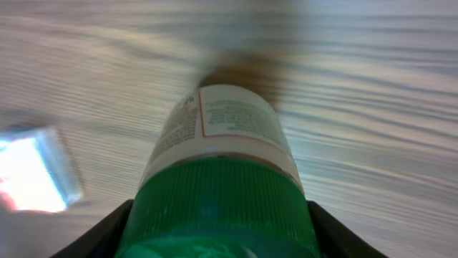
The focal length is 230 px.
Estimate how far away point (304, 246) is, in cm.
6.2
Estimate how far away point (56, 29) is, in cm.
15.8
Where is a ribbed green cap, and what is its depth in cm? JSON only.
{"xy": [218, 204], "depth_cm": 6.2}
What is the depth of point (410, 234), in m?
0.17
